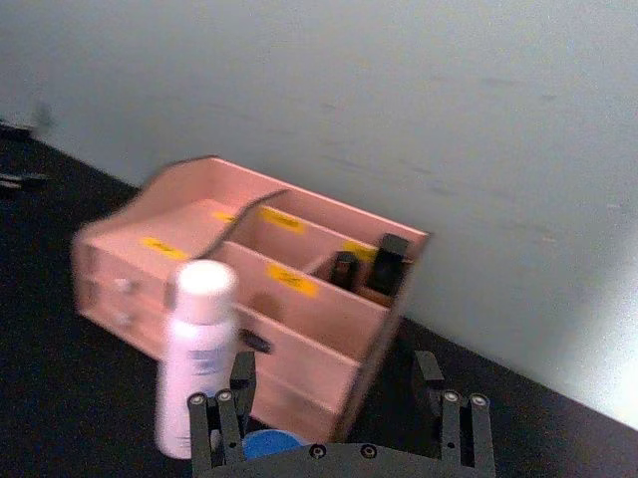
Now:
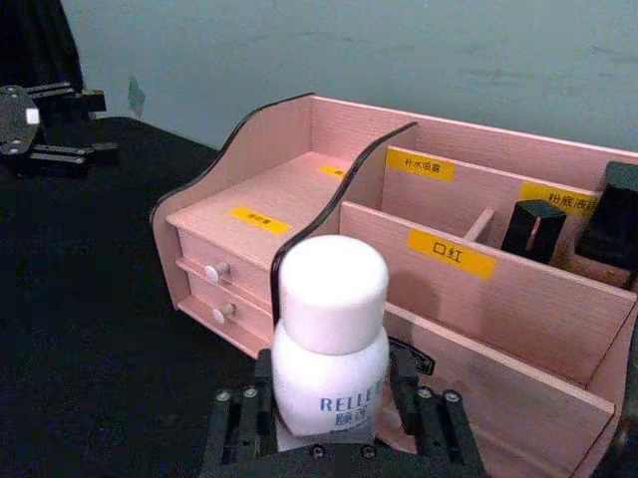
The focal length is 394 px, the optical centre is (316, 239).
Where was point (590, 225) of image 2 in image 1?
[373, 269]
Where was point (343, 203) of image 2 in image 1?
[226, 242]
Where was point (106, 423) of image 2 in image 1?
[17, 397]
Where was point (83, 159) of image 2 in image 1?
[20, 185]
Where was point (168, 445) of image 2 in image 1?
[73, 411]
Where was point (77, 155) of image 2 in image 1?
[12, 181]
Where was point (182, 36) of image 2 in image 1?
[104, 81]
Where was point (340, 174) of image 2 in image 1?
[229, 220]
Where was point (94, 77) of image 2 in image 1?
out of view
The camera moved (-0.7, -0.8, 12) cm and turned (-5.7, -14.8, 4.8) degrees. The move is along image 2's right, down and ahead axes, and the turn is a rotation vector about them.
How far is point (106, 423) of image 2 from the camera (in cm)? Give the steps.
In image 1: (17, 397)
Lens distortion: small
Corrected for the turn = (17, 397) rotated by (5.7, 14.8, -4.8) degrees = (170, 352)
Shift in y = 352 - 423 = -71 px
Pixels from centre = 352 - 239 = 113 px
Depth = (focal length * move down - pixels from centre * move ahead) / shift = (394 * (-0.8) - 113 * 12) / (-71) = (-315.2 - 1356) / (-71) = -1671.2 / (-71) = 23.5 cm
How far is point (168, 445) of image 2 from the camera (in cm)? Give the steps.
In image 1: (73, 411)
Lens distortion: small
Corrected for the turn = (73, 411) rotated by (5.7, 14.8, -4.8) degrees = (213, 364)
Shift in y = 364 - 445 = -81 px
Pixels from centre = 364 - 239 = 125 px
Depth = (focal length * move down - pixels from centre * move ahead) / shift = (394 * (-0.8) - 125 * 12) / (-81) = (-315.2 - 1500) / (-81) = -1815.2 / (-81) = 22.4 cm
